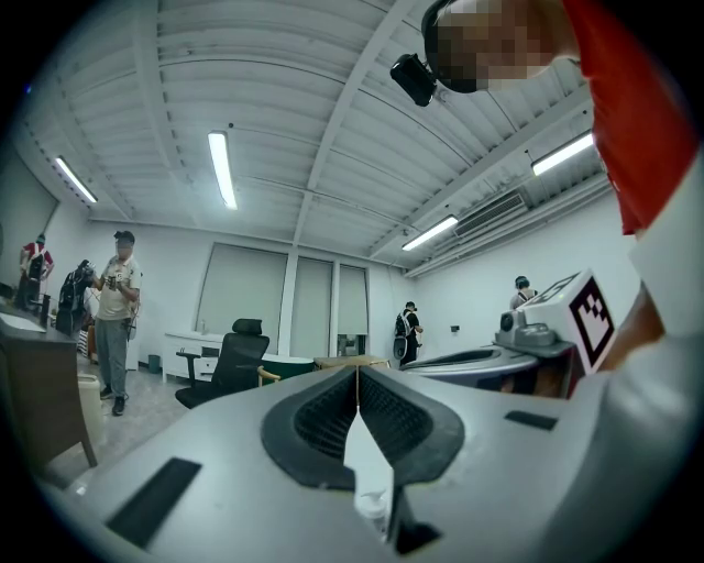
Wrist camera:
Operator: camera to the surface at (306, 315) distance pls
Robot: about 3.16 m
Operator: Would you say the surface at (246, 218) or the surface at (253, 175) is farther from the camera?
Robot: the surface at (246, 218)
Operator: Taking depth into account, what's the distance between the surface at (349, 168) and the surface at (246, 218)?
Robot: about 2.10 m
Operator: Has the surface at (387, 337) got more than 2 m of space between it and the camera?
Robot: yes
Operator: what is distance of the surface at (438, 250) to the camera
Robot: about 3.49 m
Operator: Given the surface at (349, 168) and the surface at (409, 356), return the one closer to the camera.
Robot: the surface at (349, 168)
